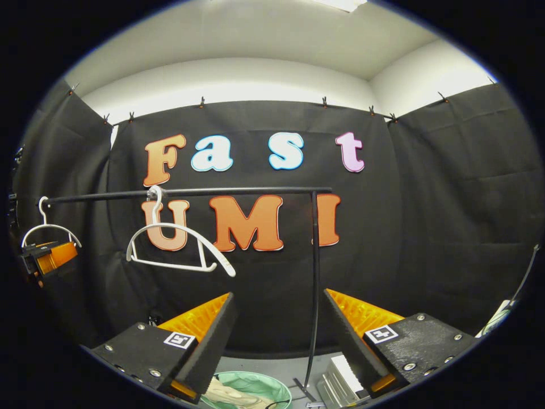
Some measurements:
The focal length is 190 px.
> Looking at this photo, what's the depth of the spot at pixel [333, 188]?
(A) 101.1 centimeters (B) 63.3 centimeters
(A)
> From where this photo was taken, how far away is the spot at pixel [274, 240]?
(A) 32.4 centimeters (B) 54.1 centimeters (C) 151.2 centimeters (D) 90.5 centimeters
(D)
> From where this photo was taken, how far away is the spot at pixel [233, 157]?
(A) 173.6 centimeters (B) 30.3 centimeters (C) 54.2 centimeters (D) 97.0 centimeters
(D)
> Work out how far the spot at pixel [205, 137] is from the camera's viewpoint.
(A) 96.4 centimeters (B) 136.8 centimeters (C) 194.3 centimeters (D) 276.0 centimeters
(A)
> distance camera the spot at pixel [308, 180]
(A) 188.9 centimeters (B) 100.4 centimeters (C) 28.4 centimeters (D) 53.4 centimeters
(B)
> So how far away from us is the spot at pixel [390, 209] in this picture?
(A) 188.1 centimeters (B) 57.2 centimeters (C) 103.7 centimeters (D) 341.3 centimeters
(C)
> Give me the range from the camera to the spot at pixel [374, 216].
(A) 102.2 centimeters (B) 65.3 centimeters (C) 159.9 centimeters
(A)
